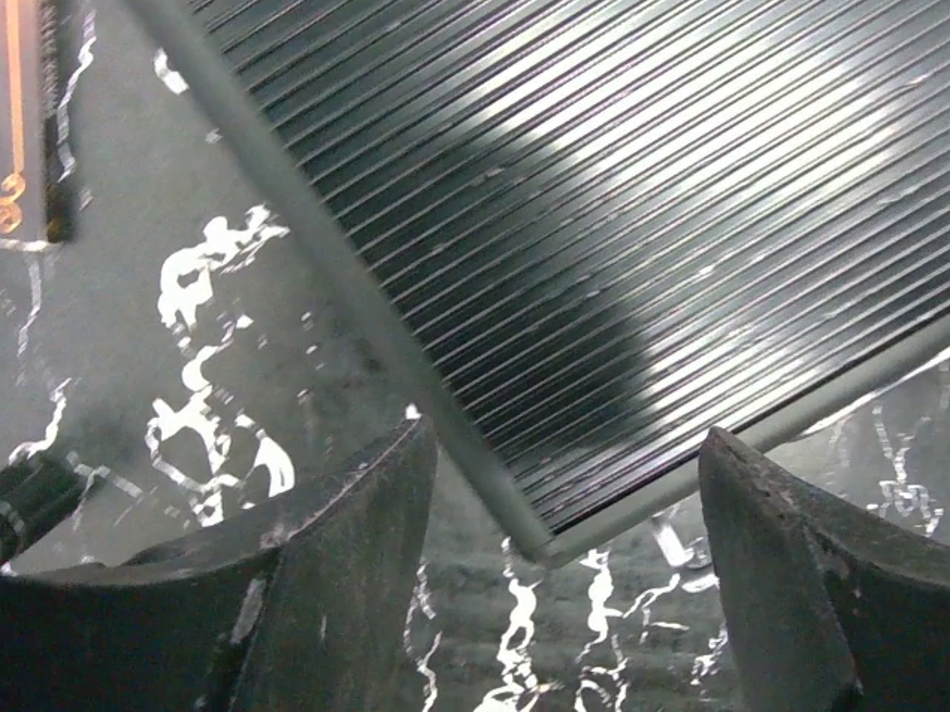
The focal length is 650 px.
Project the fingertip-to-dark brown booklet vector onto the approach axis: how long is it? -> roughly 87 millimeters
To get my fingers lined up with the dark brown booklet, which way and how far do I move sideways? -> left 178 millimeters
